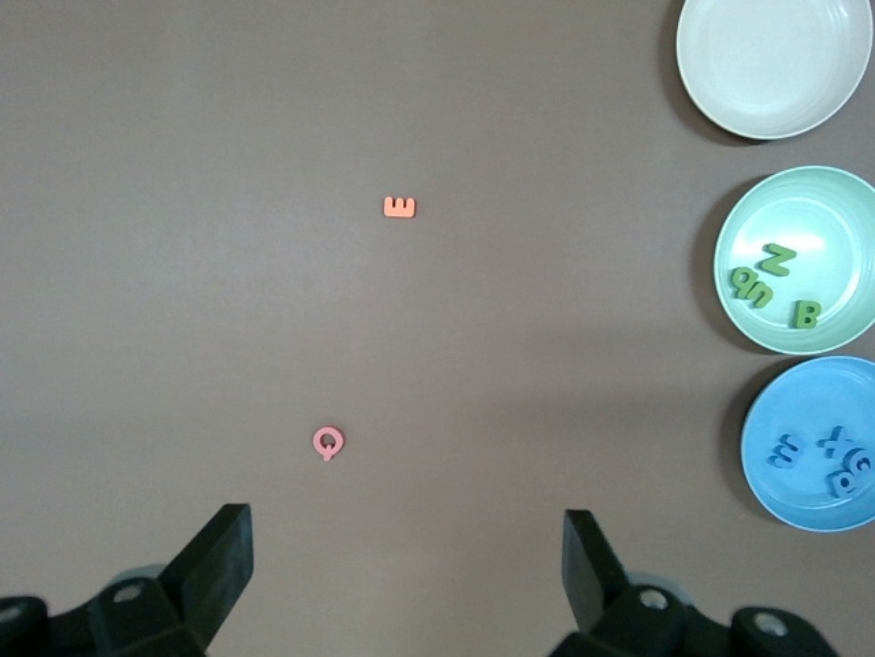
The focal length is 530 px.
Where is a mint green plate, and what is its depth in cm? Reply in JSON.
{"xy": [795, 256], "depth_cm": 57.1}
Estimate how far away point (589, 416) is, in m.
0.59
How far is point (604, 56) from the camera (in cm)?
55.9
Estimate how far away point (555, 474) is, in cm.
60.0
